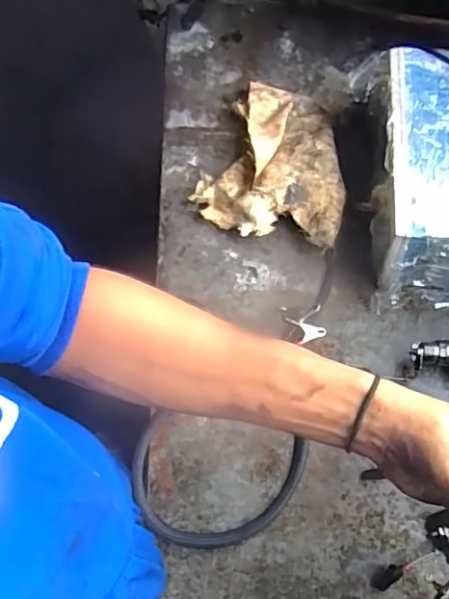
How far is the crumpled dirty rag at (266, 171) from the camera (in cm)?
68.4
